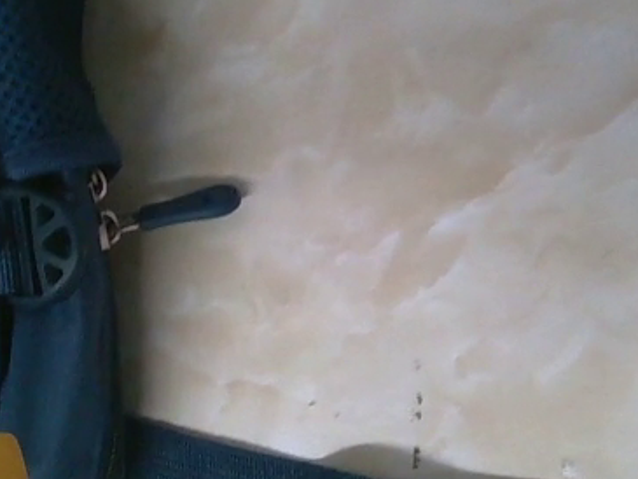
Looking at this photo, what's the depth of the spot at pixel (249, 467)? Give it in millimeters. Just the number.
210

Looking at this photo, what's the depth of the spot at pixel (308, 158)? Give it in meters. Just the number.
0.202

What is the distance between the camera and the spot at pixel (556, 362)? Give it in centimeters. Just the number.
17.6

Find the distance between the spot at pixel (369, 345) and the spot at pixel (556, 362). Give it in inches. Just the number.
2.0

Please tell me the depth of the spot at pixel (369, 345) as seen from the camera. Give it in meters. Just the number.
0.195

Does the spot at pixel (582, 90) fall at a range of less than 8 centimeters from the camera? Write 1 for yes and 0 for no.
0

